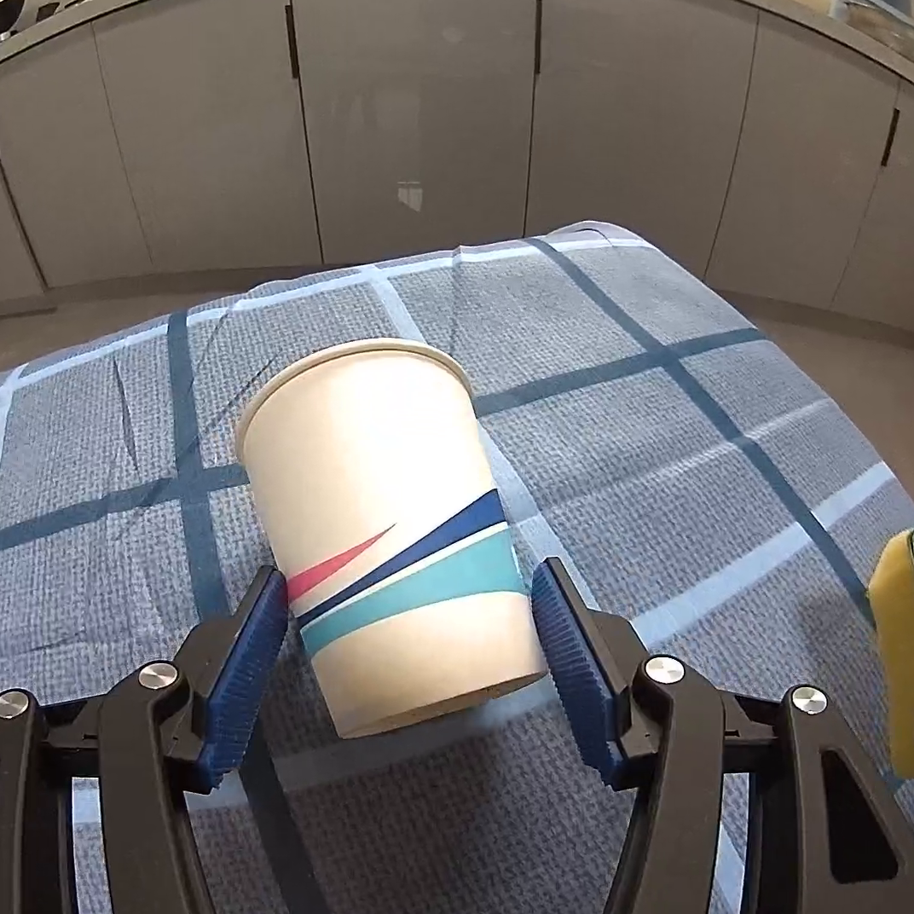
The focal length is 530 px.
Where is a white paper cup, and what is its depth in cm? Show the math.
Position in the image: (361, 455)
Endpoints: (277, 562), (499, 498)
Size in the image = √((499 - 277)² + (562 - 498)²) = 231 px
Real size ≈ 5.4 cm
Depth = focal length × real size / size in the image = 530 × 5.4 / 231 = 12.4 cm
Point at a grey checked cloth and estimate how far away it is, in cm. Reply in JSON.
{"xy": [38, 533], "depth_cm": 16.7}
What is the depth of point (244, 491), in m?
0.179
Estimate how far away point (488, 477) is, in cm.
12.6
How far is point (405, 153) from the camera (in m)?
0.899
